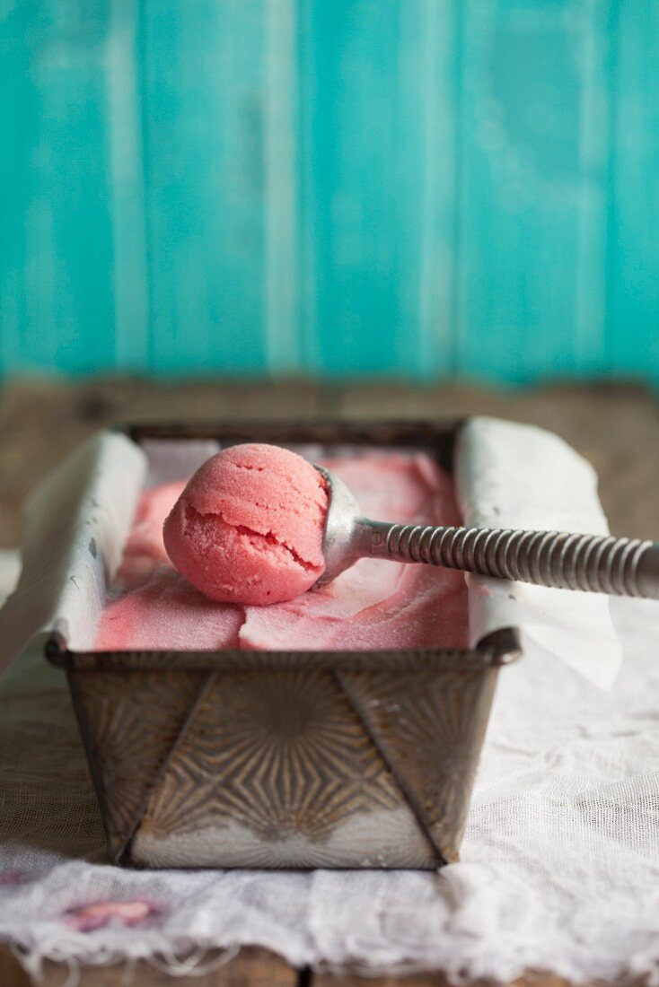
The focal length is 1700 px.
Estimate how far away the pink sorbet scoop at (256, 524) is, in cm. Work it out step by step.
Opposite edges: (163, 527), (325, 526)
True size ≈ 4.7 cm
Size in pixels = √((325 - 163)² + (527 - 526)²) = 162 px
Depth = focal length · true size / size in pixels = 1700 · 4.7 / 162 = 49.3 cm
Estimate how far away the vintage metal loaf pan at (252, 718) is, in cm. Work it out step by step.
Opposite edges: (44, 647), (519, 644)
True size ≈ 12.2 cm
Size in pixels = √((519 - 44)² + (647 - 644)²) = 475 px
Depth = focal length · true size / size in pixels = 1700 · 12.2 / 475 = 43.7 cm
